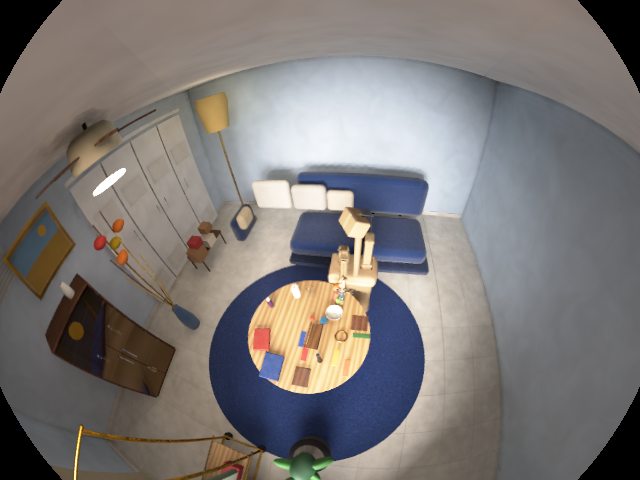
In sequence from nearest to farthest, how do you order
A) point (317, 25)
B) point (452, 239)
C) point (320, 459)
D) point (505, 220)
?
1. point (317, 25)
2. point (320, 459)
3. point (505, 220)
4. point (452, 239)

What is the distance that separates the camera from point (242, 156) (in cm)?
370.1

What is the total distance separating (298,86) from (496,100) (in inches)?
122.63

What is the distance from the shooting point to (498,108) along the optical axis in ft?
6.369

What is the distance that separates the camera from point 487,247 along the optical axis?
8.656 feet

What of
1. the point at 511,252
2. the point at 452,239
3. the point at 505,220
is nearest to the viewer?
the point at 511,252

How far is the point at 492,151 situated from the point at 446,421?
379.1 centimetres

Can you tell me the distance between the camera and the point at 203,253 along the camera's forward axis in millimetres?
3015

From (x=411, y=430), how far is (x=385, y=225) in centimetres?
281.3

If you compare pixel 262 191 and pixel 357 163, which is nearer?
pixel 262 191

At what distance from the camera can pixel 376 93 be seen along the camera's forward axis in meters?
2.517

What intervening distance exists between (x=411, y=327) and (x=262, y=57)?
3.439 meters

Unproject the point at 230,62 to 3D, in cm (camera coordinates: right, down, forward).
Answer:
(-76.0, -150.8, 124.1)

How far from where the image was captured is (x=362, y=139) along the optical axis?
310.9 centimetres

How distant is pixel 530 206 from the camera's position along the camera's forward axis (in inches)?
63.58

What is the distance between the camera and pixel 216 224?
4.187 metres

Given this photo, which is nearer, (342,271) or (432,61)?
(342,271)

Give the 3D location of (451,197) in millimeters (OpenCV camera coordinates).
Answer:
(2513, -812, 3465)

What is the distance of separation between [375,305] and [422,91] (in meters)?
3.147

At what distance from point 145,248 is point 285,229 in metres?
2.490

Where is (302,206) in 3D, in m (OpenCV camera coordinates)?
(-0.261, -0.500, 3.131)

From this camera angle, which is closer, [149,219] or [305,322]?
[305,322]

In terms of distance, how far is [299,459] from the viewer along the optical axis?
36.57 inches
